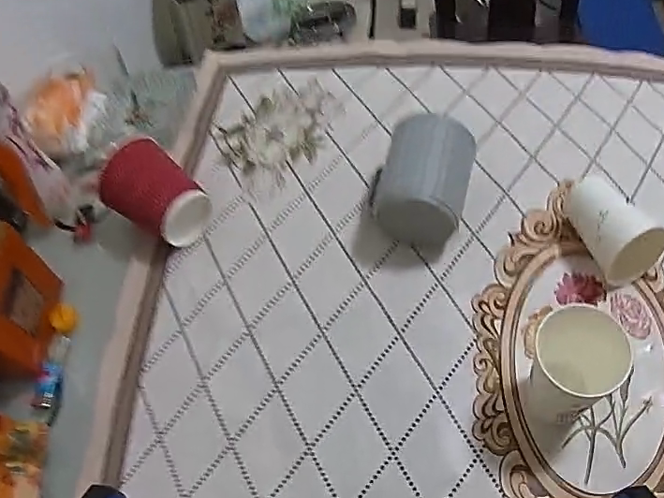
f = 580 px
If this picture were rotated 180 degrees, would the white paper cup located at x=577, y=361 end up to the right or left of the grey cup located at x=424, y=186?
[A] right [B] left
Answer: [B] left
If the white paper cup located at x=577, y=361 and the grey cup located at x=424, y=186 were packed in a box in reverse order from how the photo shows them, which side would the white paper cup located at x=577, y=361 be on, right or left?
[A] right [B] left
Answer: [B] left
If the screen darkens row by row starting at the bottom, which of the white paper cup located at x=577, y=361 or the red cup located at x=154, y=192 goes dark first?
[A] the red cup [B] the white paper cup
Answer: [B] the white paper cup
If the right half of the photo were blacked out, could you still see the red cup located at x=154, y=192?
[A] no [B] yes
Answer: [B] yes
